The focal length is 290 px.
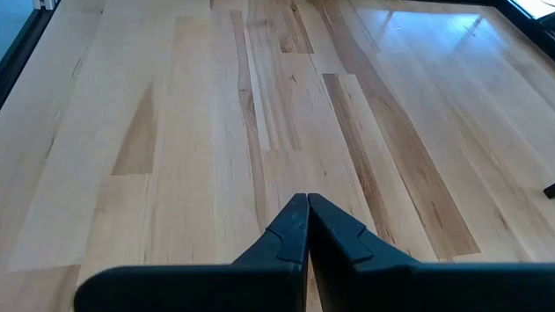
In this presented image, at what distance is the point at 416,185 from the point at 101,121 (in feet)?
0.992

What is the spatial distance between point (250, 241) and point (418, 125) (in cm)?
22.9

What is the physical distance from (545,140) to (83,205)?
48.6 cm

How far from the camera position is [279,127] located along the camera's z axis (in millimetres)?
290

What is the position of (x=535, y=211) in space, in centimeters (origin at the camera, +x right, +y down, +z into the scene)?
(25.0, 5.4, 26.9)

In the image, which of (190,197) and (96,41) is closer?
(190,197)

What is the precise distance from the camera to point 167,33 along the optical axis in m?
0.362

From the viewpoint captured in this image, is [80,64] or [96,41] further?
[96,41]

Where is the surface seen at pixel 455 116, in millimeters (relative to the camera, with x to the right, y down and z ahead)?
(214, -48, 337)

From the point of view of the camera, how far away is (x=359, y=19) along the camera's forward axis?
44.4cm

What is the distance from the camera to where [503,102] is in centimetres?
36.6

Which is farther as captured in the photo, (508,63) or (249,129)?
(508,63)

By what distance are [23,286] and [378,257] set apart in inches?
9.01

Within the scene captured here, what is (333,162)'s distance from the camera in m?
0.273

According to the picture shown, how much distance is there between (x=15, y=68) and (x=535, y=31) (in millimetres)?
740

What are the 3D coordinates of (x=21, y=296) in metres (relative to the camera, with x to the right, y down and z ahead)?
(-0.160, 0.088, 0.181)

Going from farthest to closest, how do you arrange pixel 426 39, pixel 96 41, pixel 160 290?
pixel 426 39, pixel 96 41, pixel 160 290

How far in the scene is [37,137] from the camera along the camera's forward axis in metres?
0.249

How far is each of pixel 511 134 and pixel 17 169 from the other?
1.631 ft

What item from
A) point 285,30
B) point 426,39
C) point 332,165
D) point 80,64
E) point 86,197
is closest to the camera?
point 86,197

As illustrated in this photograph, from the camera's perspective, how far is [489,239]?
0.245 meters

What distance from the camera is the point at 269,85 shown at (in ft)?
1.072

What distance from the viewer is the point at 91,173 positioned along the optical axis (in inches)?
9.26
